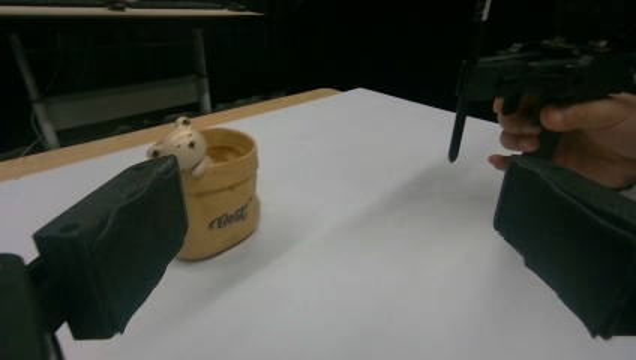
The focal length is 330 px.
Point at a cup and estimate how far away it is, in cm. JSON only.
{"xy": [225, 198], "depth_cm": 23.3}
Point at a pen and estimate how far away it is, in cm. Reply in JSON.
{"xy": [459, 113], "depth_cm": 23.8}
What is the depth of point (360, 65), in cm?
137.4
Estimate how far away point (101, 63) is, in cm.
165.7
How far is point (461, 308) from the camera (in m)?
0.224
